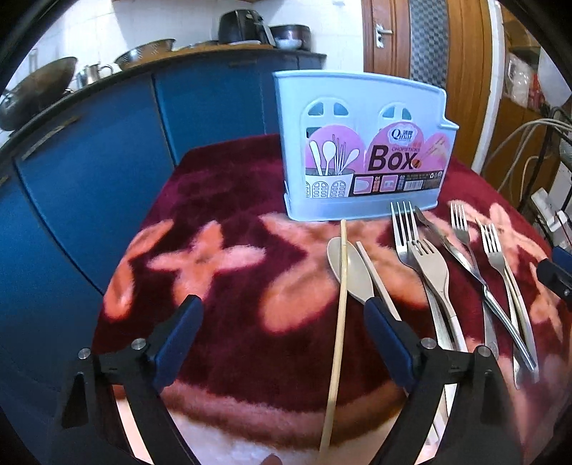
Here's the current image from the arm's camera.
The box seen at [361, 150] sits 16 cm from the camera.
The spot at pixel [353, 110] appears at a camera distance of 14 cm.
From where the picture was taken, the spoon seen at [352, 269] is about 16 cm away.
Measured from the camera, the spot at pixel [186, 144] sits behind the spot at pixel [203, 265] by 38 cm.
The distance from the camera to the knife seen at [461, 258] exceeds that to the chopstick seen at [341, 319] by 2 cm.
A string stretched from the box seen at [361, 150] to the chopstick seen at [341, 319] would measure 13 cm.
